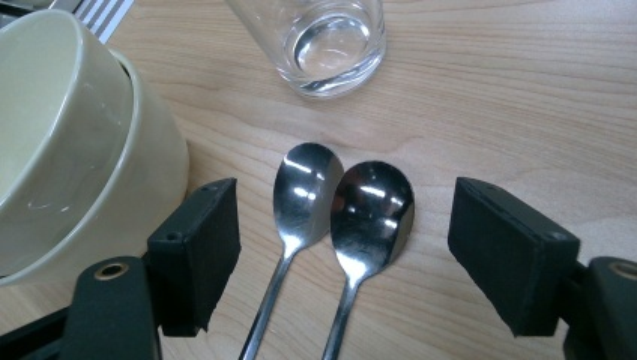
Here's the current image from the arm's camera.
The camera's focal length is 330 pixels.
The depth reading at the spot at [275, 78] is 20.5 cm.
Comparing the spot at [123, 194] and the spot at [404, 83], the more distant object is the spot at [404, 83].
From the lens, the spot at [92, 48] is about 12.5 cm away.
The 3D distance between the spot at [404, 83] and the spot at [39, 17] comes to 17.5 cm.
